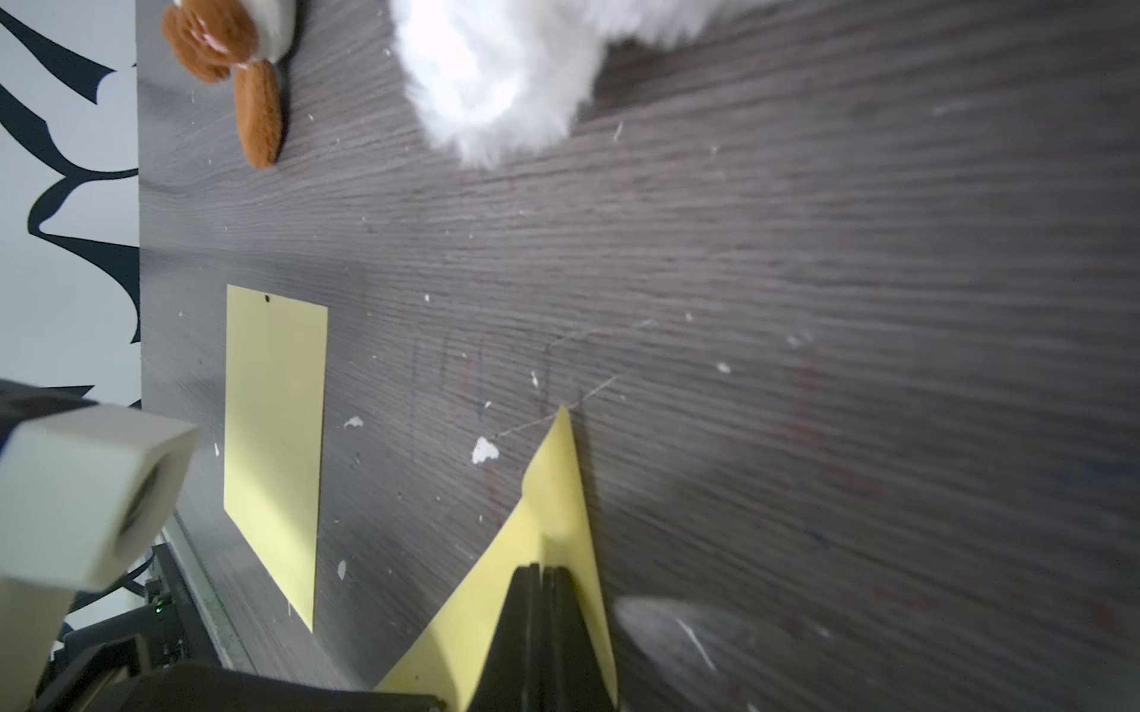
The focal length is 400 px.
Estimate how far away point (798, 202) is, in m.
0.064
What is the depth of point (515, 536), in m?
0.104
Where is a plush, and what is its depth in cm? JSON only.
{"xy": [227, 38], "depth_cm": 16.0}
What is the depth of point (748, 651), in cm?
7.2
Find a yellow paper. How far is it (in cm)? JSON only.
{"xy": [279, 330], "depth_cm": 20.5}
